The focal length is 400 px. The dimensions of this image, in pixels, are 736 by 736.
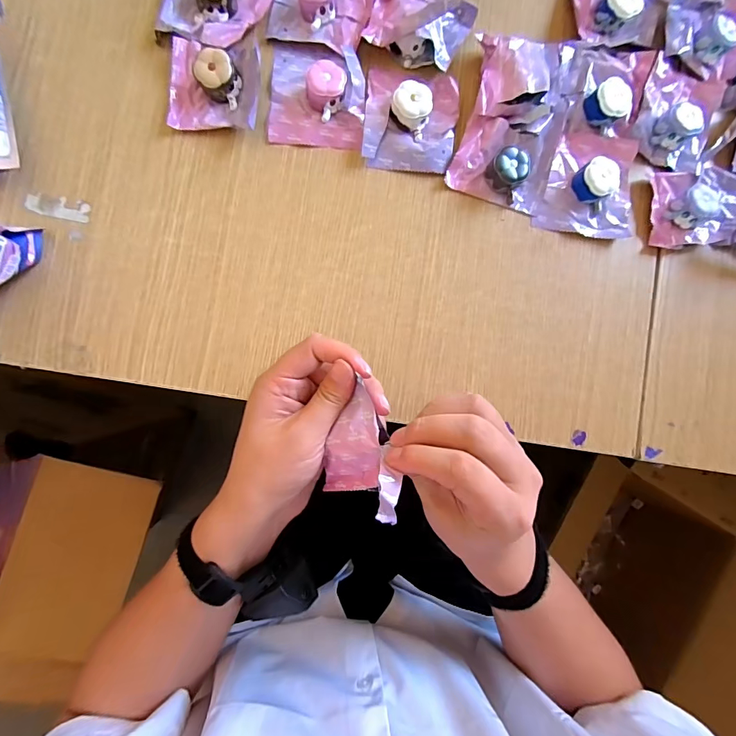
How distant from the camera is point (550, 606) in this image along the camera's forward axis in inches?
13.19

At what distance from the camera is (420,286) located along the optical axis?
354 mm

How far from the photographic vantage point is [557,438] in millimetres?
357

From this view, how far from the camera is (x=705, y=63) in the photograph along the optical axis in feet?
1.225

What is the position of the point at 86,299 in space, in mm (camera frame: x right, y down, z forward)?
(-237, -58, 333)

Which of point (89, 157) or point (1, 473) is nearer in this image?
point (89, 157)

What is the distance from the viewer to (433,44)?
344 mm

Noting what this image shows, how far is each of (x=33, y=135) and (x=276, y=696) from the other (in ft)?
1.606

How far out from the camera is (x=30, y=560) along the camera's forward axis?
1.758ft

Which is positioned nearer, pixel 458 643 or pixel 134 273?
pixel 134 273

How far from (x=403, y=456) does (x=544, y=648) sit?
0.244 m

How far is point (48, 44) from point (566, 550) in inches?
43.57

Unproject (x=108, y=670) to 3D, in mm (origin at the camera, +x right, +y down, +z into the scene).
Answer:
(-213, 249, 327)

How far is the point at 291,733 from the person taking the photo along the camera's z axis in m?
0.269

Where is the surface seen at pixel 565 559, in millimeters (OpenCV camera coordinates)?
(428, 414, 859)

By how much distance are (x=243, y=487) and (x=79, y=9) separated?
0.426 meters

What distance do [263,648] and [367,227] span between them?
15.43 inches

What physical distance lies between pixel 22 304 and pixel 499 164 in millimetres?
422

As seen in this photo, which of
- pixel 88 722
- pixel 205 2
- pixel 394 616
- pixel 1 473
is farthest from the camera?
pixel 1 473

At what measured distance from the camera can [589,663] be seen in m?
0.340

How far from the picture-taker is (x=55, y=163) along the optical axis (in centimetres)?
33.4

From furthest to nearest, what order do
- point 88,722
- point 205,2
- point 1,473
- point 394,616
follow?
1. point 1,473
2. point 394,616
3. point 205,2
4. point 88,722
